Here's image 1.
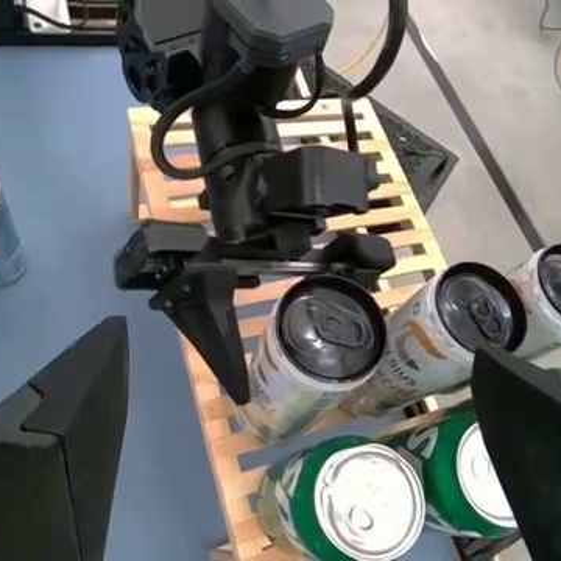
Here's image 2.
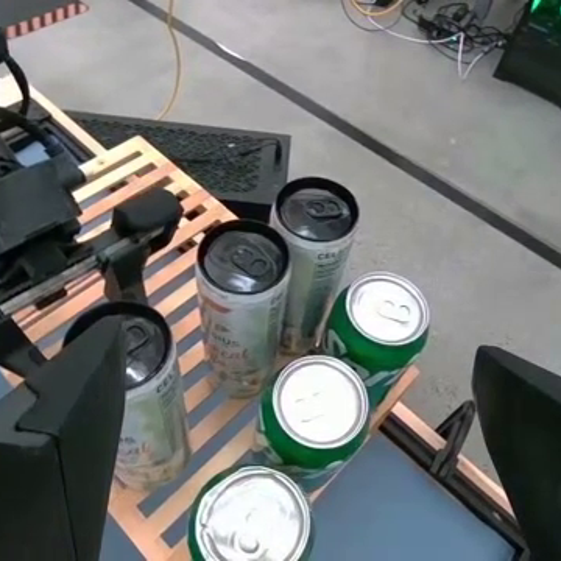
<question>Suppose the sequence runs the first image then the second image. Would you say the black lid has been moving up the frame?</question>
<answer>yes</answer>
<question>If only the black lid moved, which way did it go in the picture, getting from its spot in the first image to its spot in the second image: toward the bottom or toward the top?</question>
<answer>toward the top</answer>
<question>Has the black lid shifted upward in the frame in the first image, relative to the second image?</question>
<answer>no</answer>
